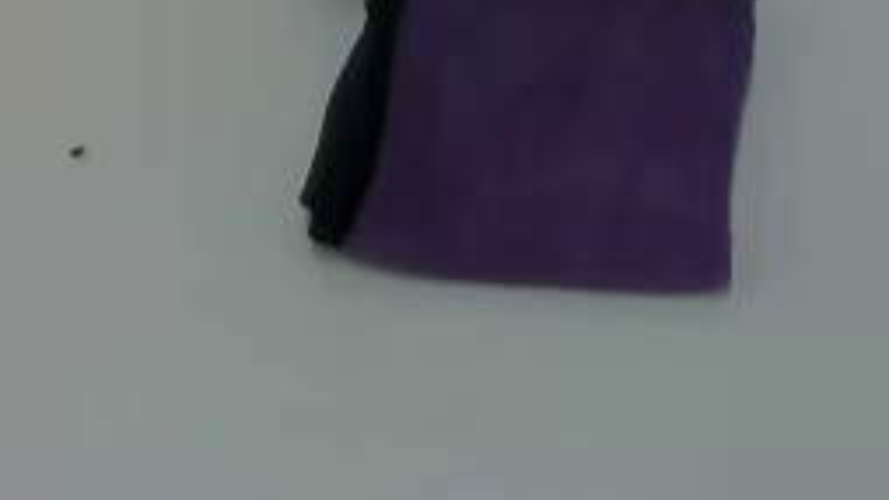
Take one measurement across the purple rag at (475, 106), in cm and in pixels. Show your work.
Real size ≈ 11.2 cm
Edge pixels: (332, 96), (740, 125)
Size in the image = √((740 - 332)² + (125 - 96)²) = 409 px
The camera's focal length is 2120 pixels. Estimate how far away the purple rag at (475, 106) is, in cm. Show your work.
Depth = focal length × real size / size in the image = 2120 × 11.2 / 409 = 58.1 cm
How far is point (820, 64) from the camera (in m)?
0.601
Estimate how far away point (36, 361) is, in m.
0.545
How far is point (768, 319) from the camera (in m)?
0.556
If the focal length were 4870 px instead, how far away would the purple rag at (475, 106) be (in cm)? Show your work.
Depth = focal length × real size / size in the image = 4870 × 11.2 / 409 = 133.4 cm
